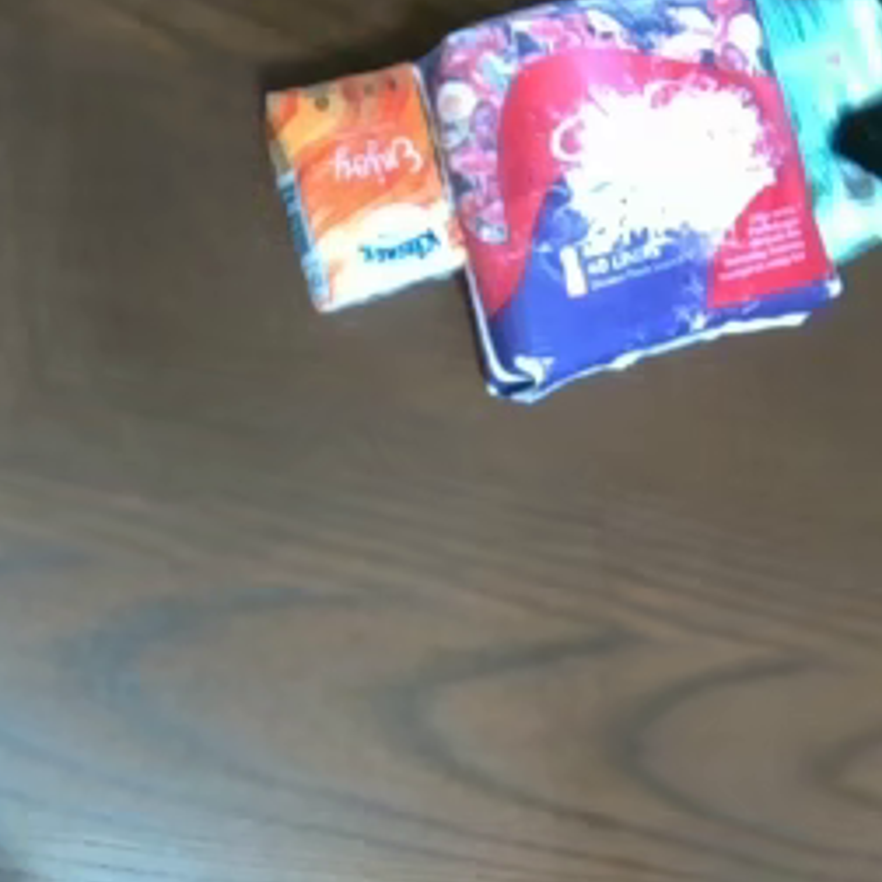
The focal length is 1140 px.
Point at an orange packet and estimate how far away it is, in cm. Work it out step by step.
Pixel: (351, 127)
Edges: (336, 80), (389, 291)
Apparent size = √((389 − 336)² + (291 − 80)²) = 218 px
True size ≈ 7.4 cm
Depth = focal length × true size / apparent size = 1140 × 7.4 / 218 = 38.7 cm
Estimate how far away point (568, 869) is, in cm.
45.1
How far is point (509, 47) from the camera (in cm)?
38.1
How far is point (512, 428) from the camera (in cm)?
44.2
